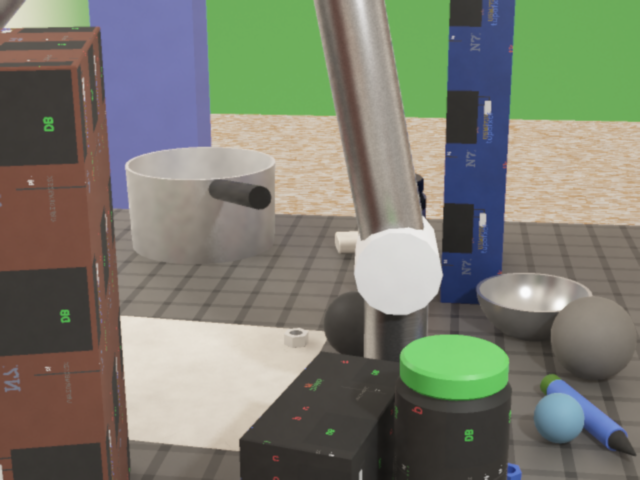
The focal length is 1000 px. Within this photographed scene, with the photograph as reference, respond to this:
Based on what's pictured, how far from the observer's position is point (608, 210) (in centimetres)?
353.9

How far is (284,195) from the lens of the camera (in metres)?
3.765

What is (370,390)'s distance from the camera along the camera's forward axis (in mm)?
619

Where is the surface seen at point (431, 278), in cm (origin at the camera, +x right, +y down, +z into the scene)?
(7.6, 2.6, 67.9)

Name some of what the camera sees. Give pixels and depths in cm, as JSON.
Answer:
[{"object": "marker", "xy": [592, 417], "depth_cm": 71.3}, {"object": "plug", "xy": [346, 242], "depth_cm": 111.6}]

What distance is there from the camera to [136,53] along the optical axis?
2.337m

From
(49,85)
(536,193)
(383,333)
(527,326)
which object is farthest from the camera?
(536,193)

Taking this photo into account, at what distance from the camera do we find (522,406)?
76.3 cm

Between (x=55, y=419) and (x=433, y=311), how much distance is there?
54.0cm

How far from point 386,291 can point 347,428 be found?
13.6 cm

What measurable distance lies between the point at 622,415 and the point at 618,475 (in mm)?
90

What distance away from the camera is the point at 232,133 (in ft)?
16.151

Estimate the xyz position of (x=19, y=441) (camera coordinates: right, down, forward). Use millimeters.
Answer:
(-140, 94, 466)

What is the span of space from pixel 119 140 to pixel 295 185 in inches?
61.24

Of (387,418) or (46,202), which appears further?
(387,418)

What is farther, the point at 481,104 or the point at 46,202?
the point at 481,104

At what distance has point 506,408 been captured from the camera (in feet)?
1.832

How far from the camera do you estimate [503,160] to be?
92.5 cm
